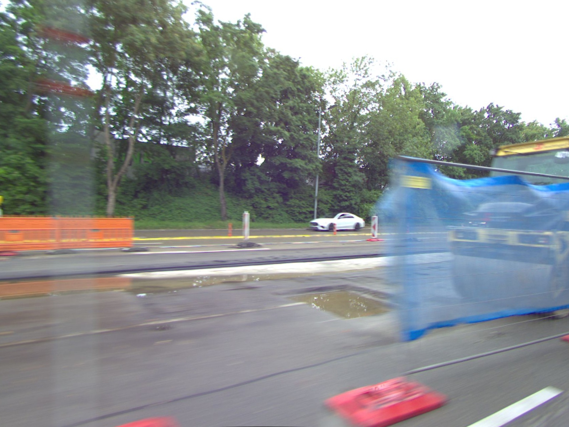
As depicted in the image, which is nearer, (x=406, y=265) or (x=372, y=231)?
(x=406, y=265)

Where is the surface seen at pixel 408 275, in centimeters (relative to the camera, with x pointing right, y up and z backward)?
(112, -54, -324)

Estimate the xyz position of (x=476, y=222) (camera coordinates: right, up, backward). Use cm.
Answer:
(201, -10, -380)

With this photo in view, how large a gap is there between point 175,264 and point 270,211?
20.1 meters

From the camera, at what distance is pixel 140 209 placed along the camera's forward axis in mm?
23545

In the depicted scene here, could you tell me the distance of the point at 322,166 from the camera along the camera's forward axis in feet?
120

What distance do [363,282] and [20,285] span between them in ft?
30.9

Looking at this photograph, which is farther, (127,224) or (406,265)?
(127,224)

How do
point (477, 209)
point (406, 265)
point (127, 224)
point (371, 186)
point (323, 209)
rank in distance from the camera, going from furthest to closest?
point (371, 186) → point (323, 209) → point (127, 224) → point (477, 209) → point (406, 265)

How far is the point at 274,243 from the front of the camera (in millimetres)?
14392

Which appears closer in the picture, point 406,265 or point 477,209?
point 406,265

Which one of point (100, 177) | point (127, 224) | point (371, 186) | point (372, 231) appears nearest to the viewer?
point (127, 224)

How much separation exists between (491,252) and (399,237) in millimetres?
1549

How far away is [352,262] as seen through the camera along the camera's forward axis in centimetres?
1098

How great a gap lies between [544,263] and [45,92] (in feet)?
17.9

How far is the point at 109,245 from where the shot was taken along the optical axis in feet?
35.7

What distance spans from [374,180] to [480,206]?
37629 millimetres

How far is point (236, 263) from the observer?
9.51m

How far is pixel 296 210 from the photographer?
99.8 ft

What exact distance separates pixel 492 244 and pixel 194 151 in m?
27.6

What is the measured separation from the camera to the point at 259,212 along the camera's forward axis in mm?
28346

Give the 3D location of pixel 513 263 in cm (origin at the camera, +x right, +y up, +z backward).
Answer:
(266, -56, -423)

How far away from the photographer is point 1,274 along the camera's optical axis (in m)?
6.91
